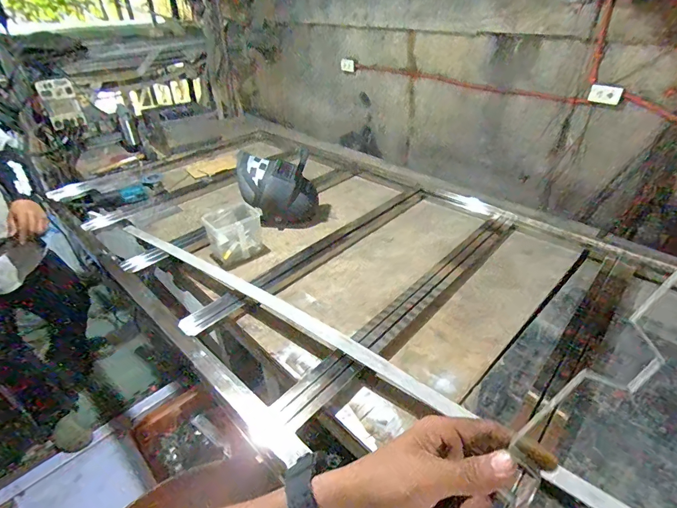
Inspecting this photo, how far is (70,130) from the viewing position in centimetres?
203.3

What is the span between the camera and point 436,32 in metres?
2.059

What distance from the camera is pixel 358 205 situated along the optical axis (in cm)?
160.4

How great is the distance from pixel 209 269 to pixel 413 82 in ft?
5.903

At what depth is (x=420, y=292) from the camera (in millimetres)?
1062

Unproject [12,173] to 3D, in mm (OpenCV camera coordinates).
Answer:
(-973, -240, 1110)

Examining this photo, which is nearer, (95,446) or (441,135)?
(95,446)

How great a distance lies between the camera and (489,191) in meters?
2.197

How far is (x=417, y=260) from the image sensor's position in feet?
4.124

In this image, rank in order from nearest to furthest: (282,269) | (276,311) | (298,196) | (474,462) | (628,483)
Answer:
(474,462) < (628,483) < (276,311) < (282,269) < (298,196)

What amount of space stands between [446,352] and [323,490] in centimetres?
72.6

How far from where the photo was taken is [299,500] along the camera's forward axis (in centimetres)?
29.5

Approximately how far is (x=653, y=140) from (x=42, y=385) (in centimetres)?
273.5

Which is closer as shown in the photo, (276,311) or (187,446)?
(276,311)

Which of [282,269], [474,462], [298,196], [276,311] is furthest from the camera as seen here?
[298,196]

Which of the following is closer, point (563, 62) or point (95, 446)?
point (95, 446)

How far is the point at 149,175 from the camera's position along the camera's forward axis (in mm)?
1717

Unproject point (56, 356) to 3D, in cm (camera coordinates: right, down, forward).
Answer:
(-115.5, 41.8, 152.5)

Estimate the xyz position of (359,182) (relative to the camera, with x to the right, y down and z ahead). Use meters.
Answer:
(0.098, -0.340, 1.759)

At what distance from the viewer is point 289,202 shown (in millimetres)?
1413

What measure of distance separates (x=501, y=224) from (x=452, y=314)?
507 mm

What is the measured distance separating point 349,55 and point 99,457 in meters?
2.590

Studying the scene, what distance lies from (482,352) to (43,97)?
2300 millimetres
